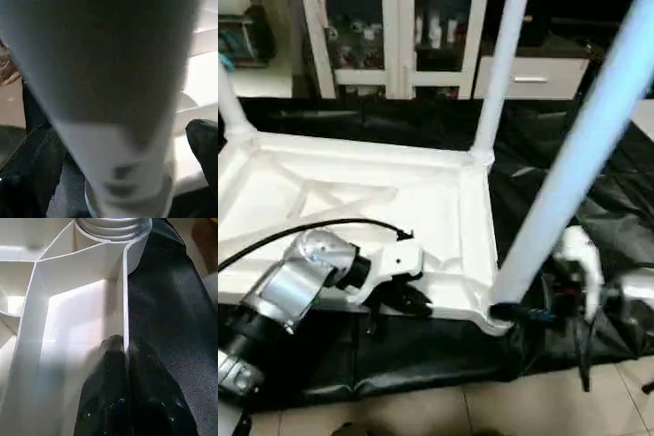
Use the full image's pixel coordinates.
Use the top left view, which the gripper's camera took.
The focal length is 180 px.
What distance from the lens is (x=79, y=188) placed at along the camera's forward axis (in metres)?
0.169

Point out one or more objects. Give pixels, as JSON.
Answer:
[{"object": "tube", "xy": [108, 113]}]

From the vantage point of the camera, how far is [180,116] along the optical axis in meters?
0.195

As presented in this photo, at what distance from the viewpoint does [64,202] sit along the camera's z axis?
0.162 meters

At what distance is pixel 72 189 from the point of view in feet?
0.556
